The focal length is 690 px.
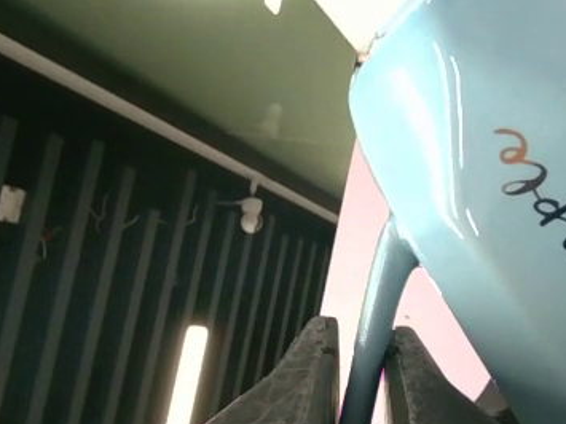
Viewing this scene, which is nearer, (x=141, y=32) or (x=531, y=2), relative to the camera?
(x=531, y=2)

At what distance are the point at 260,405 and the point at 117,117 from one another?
213.1cm

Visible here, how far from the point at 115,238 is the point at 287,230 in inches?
38.96

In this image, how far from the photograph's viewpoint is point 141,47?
1.85 meters

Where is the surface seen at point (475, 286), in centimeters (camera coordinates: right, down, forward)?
(3.0, 1.1, 10.3)

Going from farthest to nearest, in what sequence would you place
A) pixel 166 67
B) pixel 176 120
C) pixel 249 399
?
pixel 176 120 → pixel 166 67 → pixel 249 399

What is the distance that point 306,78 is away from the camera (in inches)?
74.61

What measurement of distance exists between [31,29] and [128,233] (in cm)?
75.1

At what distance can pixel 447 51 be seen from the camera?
10.2cm

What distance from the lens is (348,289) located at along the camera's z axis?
3.020ft

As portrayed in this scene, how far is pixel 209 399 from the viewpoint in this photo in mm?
2818

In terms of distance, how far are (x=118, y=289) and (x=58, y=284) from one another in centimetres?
29.6

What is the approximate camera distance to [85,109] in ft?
6.71

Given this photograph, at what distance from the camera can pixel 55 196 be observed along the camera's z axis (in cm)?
202.6

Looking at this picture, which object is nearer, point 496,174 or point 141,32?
point 496,174

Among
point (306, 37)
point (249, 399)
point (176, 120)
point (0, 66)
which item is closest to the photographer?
point (249, 399)

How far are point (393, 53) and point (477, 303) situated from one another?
0.04 meters

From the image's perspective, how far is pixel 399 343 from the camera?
0.396 ft

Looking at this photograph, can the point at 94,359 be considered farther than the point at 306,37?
Yes

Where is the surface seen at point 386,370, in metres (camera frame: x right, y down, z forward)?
(0.018, 0.028, 0.117)

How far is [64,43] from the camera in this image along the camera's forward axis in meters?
1.84

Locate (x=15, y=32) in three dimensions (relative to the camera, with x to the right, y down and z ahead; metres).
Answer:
(-0.616, -0.416, 1.727)

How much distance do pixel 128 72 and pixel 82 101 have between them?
0.16 metres
